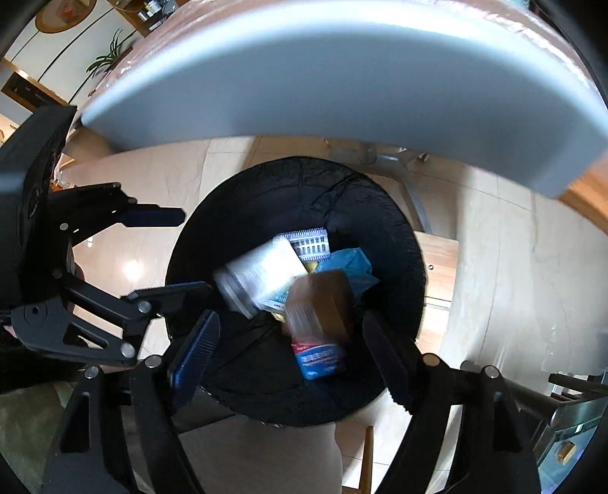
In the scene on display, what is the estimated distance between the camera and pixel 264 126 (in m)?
0.068

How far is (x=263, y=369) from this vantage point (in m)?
0.214

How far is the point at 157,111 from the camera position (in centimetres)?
6.7

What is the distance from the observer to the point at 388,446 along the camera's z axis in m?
0.644

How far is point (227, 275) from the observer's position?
255 millimetres

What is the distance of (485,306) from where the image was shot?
0.646 metres

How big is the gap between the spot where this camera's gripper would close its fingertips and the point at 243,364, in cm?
12.3

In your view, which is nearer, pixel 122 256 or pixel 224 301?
pixel 224 301

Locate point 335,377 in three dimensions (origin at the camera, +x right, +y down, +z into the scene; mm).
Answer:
(39, 111, 192)

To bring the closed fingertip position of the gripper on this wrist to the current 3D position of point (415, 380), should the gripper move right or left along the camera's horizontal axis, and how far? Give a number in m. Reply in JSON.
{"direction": "right", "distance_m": 0.040}

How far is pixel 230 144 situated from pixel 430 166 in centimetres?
94.3

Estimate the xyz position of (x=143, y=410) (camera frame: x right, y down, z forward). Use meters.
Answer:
(-0.043, 0.045, 0.046)

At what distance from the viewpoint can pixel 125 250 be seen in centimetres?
118.2

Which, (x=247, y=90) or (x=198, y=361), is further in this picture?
(x=198, y=361)

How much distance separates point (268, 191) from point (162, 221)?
12.0 cm

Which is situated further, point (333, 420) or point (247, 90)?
point (333, 420)

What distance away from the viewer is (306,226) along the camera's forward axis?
0.287m

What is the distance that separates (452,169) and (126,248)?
69.75 inches

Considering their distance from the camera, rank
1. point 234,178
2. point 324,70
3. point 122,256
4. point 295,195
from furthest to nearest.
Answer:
point 122,256
point 295,195
point 234,178
point 324,70

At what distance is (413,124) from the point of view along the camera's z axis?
0.046 meters

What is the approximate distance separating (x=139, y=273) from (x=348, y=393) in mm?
1304

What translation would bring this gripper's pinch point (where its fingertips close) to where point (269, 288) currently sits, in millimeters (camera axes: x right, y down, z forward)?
(-26, 0, 123)

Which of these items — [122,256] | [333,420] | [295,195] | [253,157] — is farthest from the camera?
[122,256]

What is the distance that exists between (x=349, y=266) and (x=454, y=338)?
2.349ft

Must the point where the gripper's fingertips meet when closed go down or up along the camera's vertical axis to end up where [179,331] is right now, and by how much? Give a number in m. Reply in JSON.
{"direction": "down", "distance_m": 0.035}

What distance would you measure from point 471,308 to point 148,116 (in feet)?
3.182

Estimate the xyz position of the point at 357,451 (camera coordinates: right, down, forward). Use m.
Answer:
(0.260, 0.793, 0.674)
